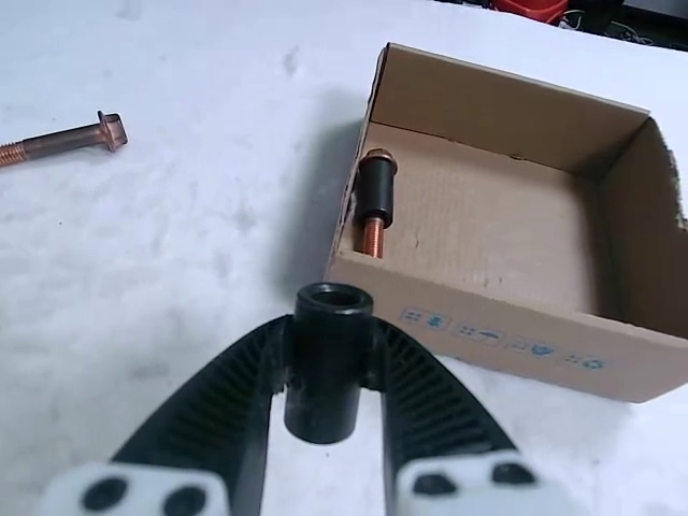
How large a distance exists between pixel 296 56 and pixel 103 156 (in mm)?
129

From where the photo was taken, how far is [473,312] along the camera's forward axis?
170 mm

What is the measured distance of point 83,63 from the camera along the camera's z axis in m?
0.262

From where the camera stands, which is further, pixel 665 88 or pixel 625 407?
pixel 665 88

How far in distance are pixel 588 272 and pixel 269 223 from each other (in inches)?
6.06

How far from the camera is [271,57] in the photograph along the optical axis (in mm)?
290

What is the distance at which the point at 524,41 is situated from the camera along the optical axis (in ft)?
1.151

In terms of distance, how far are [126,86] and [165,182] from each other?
0.069 meters

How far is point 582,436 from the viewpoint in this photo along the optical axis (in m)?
0.187

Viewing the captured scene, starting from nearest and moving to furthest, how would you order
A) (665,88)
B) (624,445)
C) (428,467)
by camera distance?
(428,467), (624,445), (665,88)

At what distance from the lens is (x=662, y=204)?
21.7 cm

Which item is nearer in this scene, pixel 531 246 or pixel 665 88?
pixel 531 246

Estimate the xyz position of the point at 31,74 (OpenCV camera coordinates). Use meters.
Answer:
(-0.159, -0.091, 0.253)

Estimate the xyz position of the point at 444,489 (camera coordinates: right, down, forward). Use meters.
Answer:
(0.016, 0.036, 0.075)

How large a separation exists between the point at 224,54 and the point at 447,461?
267 millimetres

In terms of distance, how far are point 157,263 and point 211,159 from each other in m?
0.063

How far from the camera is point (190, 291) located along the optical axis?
0.657 feet

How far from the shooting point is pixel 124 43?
276 millimetres

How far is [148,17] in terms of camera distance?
11.47 inches

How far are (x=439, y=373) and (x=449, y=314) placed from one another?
66 millimetres

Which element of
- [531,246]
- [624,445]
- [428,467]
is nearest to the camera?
[428,467]

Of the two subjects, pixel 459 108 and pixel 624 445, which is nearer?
pixel 624 445

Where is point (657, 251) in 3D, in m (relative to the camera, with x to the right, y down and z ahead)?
(0.139, 0.000, 0.214)
